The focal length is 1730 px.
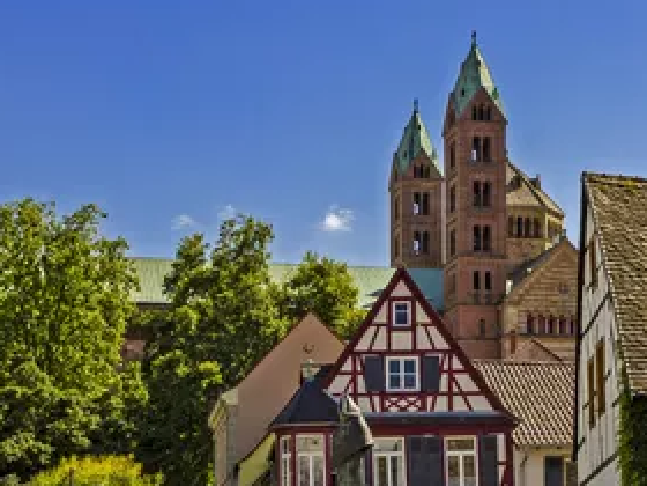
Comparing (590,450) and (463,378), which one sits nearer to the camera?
(590,450)

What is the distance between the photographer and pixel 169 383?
66436 millimetres

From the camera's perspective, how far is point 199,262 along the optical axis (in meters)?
76.3

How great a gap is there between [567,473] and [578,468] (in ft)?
28.3

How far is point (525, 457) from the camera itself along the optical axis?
39.0 meters

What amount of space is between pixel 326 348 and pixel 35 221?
68.6 feet

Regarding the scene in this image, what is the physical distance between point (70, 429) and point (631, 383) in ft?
136

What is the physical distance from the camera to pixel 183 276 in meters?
75.6

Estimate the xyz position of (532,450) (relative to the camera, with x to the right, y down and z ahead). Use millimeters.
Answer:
(4700, 4650, 38873)

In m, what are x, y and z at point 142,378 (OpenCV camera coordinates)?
(-7.20, 5.37, 68.82)

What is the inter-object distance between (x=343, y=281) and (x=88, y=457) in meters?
21.9

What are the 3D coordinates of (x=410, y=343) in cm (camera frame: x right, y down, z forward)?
(204, 237, 4074)

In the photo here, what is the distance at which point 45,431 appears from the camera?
205 feet

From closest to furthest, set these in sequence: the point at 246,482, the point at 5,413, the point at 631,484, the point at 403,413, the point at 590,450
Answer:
the point at 631,484
the point at 590,450
the point at 403,413
the point at 246,482
the point at 5,413

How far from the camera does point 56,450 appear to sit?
6216 centimetres

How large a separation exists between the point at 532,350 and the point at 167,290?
53.9 feet

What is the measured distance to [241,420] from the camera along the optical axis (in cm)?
5465

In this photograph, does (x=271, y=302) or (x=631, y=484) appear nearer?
(x=631, y=484)

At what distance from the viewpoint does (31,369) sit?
6396 cm

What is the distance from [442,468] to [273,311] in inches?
1306

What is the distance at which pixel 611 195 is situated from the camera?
2681 centimetres

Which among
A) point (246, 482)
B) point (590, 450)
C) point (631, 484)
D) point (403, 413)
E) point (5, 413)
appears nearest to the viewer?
point (631, 484)

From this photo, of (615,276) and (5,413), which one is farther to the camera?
(5,413)
